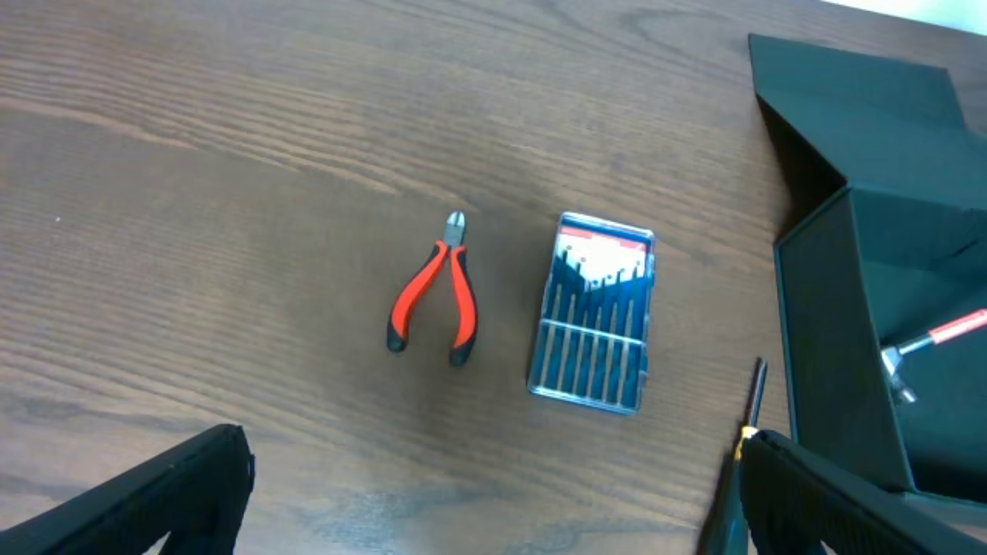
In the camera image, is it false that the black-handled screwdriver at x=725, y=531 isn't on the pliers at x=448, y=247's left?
no
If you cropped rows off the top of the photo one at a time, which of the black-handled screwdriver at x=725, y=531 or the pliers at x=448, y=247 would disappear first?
the pliers
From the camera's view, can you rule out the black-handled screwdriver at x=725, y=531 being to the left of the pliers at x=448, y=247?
yes
